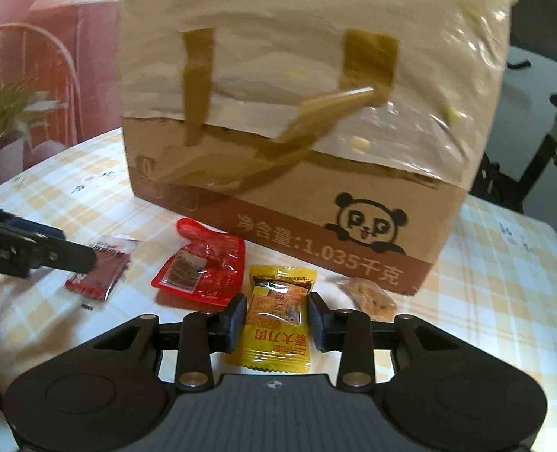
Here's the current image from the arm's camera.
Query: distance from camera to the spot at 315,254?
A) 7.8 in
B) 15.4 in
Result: A
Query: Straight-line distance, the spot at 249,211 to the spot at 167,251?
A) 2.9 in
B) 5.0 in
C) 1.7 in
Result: A
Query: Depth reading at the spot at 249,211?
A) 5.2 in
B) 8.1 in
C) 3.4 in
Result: B
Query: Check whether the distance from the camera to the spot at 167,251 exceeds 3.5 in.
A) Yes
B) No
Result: A
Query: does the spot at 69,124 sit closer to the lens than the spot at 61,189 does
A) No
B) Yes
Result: A
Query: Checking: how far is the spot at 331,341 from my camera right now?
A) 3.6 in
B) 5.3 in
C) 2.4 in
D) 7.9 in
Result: A
